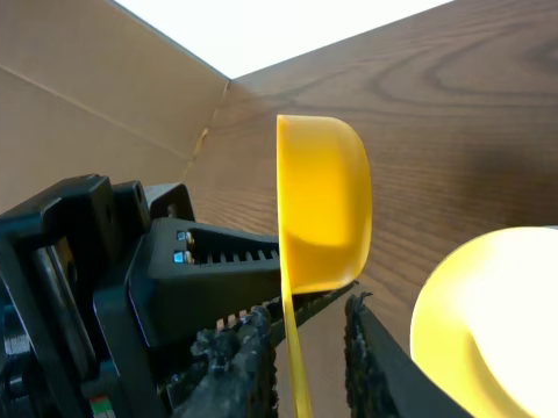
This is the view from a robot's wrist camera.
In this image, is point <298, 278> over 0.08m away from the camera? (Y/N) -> Y
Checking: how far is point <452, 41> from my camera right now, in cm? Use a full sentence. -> Relative to the camera, point <452, 41> sits at a depth of 40cm.
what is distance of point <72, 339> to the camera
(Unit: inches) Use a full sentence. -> The range from the camera to point <72, 339> is 4in.
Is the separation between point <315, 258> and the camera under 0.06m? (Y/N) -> N
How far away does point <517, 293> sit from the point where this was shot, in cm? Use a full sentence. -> Seen from the camera, point <517, 293> lies at a depth of 21cm.
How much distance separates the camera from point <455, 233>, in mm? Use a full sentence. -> From the viewpoint of this photo, point <455, 233> is 313mm away.
